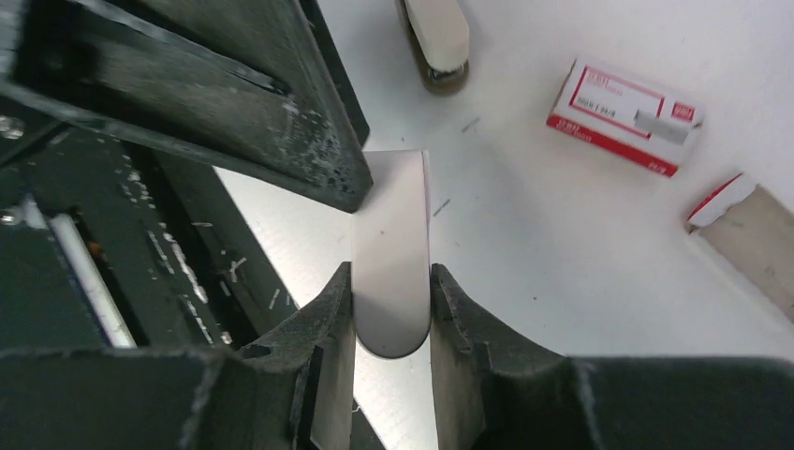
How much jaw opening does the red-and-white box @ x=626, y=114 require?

Close to 4.2 centimeters.

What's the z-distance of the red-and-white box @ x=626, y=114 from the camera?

19.8 centimeters from the camera.

